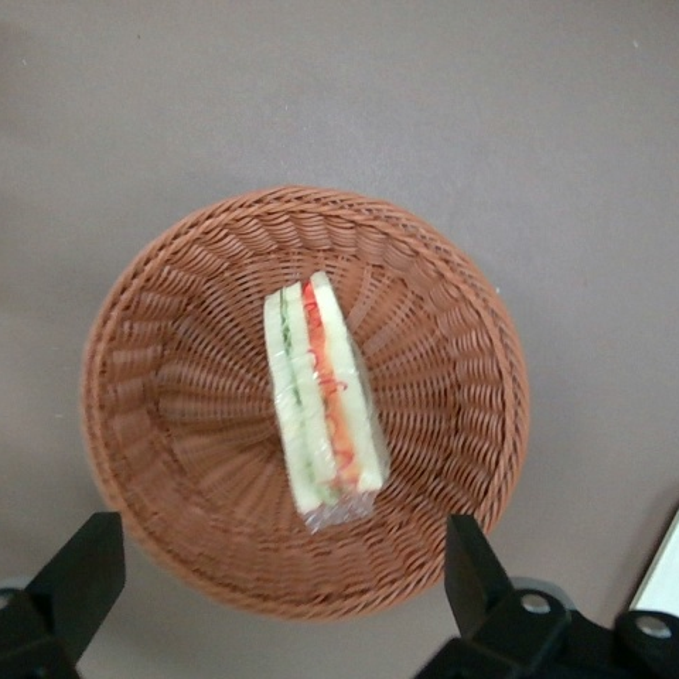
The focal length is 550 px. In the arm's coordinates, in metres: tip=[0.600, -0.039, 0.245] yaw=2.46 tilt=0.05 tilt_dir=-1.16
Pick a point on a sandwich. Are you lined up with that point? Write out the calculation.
Sandwich: pixel (323, 403)
Going straight down, the gripper lands at: (317, 406)
Gap right in the picture ≈ 0.003 m
Gap up in the picture ≈ 0.001 m
Picture right, in the arm's axes = (cos(yaw), sin(yaw)) = (cos(2.46), sin(2.46)) = (-0.777, 0.630)
Picture up, in the arm's axes = (-sin(yaw), cos(yaw)) = (-0.630, -0.777)
Move = gap right × picture right + gap up × picture up = 0.003 × (-0.777, 0.630) + 0.001 × (-0.630, -0.777) = (-0.003, 0.001) m
Goal = tip + move = (0.600, -0.039) + (-0.003, 0.001) = (0.597, -0.038) m
Length of the move = √((-0.003)² + 0.001²) = 0.003 m
Lined up (within 0.02 m)? 0.003 < 0.02, so yes
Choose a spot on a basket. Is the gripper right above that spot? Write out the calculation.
Basket: pixel (157, 426)
Going straight down, the gripper lands at: (317, 406)
Gap right in the picture ≈ -0.124 m
Gap up in the picture ≈ -0.038 m
Picture right, in the arm's axes = (cos(yaw), sin(yaw)) = (cos(2.46), sin(2.46)) = (-0.777, 0.630)
Picture up, in the arm's axes = (-sin(yaw), cos(yaw)) = (-0.630, -0.777)
Move = gap right × picture right + gap up × picture up = -0.124 × (-0.777, 0.630) + (-0.038) × (-0.630, -0.777) = (0.120, -0.049) m
Goal = tip + move = (0.600, -0.039) + (0.120, -0.049) = (0.720, -0.088) m
Length of the move = √(0.120² + (-0.049)²) = 0.130 m
Lined up (within 0.02 m)? 0.130 ≥ 0.02, so no
